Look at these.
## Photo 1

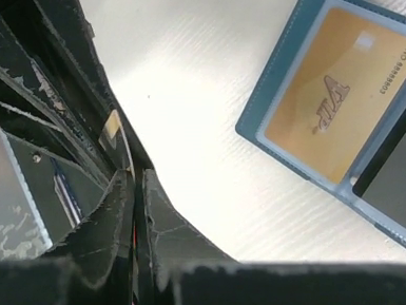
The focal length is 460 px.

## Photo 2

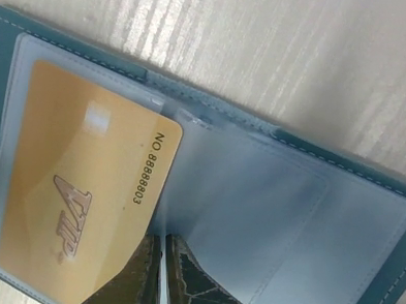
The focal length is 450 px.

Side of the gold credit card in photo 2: left.
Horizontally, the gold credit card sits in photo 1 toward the right.
